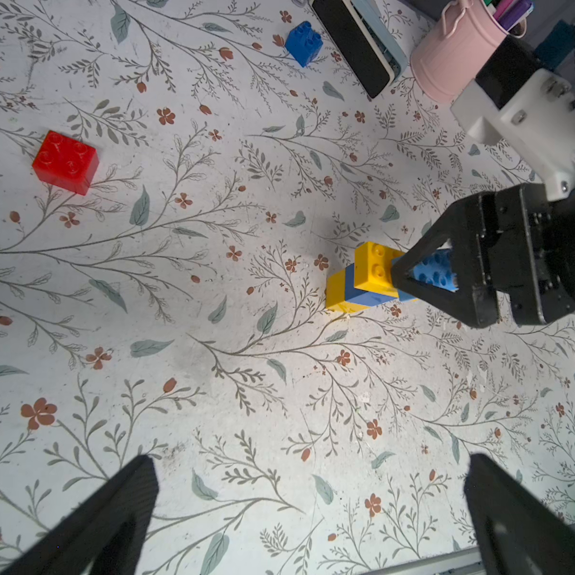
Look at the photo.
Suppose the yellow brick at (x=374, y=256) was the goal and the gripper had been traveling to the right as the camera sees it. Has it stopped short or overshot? Stopped short
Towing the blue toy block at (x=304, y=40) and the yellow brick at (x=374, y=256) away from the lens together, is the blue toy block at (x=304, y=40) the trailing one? No
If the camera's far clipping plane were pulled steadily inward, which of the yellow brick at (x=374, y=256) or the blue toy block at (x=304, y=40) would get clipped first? The blue toy block
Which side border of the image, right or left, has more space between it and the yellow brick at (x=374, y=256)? Left
